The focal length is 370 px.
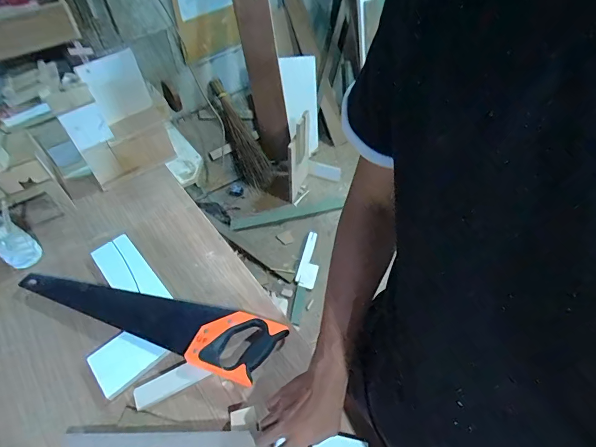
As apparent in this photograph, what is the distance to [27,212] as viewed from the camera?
0.818 meters

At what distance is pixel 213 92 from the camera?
174.7 centimetres

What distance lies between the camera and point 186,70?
159.0 cm

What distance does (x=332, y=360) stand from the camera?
0.473m

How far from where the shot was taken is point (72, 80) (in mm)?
1011

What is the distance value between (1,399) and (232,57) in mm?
1596

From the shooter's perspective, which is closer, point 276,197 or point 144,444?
point 144,444

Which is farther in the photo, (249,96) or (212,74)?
(249,96)

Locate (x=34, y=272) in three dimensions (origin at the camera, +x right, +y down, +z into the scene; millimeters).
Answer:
(-537, 100, 748)

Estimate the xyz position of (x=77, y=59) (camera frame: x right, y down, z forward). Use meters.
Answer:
(-0.675, -0.503, 1.123)

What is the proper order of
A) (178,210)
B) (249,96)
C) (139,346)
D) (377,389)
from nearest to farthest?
(377,389) → (139,346) → (178,210) → (249,96)

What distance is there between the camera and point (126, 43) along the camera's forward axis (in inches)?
52.27

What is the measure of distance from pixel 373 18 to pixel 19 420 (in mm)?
1878

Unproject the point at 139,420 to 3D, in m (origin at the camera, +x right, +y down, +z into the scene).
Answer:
(-0.250, 0.310, 0.577)

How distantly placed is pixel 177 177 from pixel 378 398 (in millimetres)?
695

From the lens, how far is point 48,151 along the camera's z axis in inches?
34.12

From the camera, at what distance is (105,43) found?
1234 mm

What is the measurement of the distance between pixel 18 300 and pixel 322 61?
172.9 centimetres

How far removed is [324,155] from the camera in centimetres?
199.2

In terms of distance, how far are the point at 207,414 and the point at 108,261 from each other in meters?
0.356

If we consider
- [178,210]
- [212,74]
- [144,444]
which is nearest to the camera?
[144,444]

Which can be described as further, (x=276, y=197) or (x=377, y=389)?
(x=276, y=197)

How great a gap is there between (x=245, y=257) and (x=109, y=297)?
911mm
